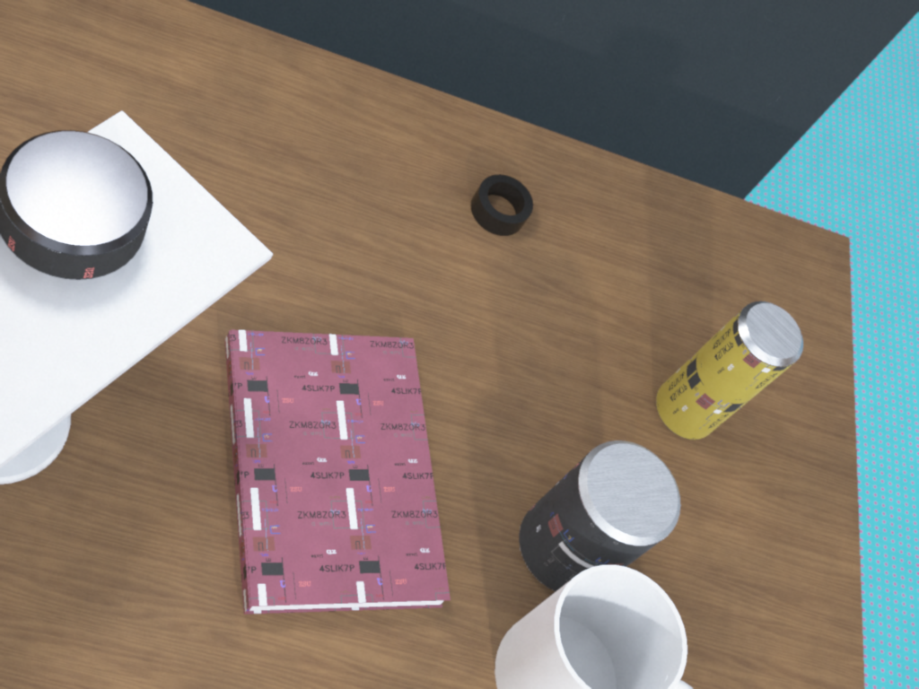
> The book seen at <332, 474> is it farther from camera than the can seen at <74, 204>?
yes
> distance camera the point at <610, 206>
114.5 centimeters
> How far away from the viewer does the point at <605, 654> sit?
93.6 centimeters
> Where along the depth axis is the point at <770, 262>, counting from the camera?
118.0 centimeters
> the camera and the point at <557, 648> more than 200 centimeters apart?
no
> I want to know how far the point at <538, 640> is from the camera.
84.4 centimeters
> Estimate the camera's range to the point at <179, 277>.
79.6 centimeters
